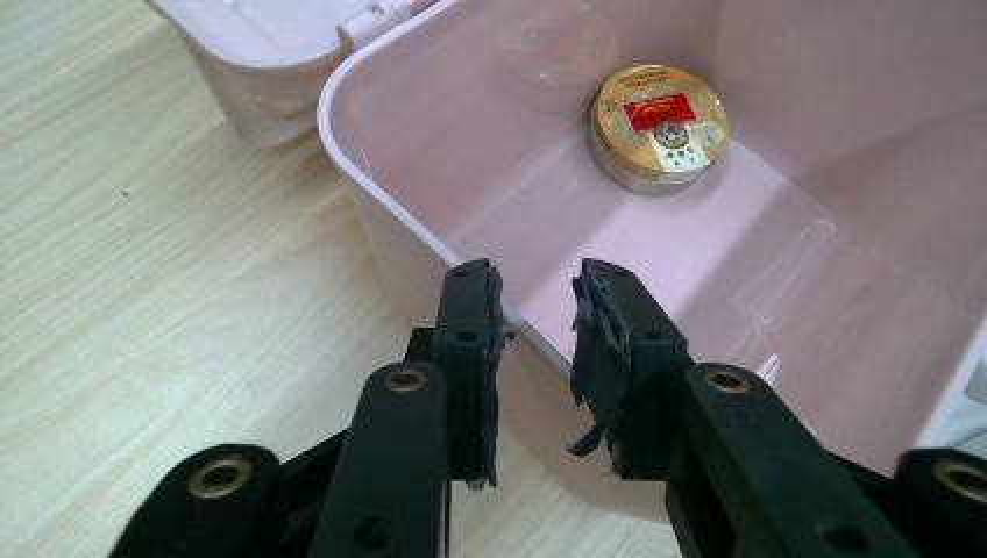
Is the width of the round tin above 4 inches? -> No.
